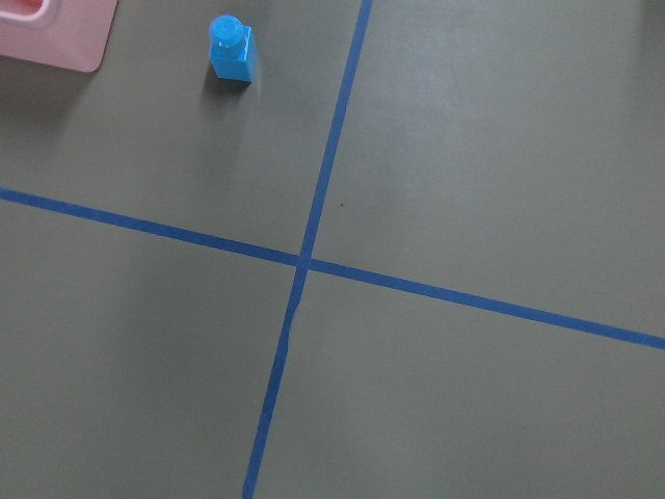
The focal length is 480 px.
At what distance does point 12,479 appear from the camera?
0.390 meters

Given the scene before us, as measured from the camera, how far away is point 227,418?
400 millimetres

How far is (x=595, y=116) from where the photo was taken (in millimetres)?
435

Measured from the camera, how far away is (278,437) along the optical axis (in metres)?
0.400

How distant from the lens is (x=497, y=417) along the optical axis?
1.336ft

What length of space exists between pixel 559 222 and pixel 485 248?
0.231ft

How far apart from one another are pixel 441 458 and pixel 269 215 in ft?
0.826

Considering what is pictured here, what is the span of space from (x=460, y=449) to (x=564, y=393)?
0.102m

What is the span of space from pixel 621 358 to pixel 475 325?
0.131 metres

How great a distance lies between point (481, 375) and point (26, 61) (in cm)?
48.4

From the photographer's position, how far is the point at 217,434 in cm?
39.9

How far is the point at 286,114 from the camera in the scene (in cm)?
42.7

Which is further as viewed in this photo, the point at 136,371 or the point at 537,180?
the point at 537,180

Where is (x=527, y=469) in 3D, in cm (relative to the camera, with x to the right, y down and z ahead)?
(16.3, 18.6, 40.4)

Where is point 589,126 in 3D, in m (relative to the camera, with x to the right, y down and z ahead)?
(0.232, -0.110, 0.434)

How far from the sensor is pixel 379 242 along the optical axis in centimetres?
41.8

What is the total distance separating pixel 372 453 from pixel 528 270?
206 mm

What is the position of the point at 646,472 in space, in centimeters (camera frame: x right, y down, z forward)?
(26.7, 19.1, 40.7)

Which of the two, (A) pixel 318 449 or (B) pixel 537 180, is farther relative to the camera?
(B) pixel 537 180

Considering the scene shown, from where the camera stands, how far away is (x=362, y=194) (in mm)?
422

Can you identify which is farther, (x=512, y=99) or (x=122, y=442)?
(x=512, y=99)
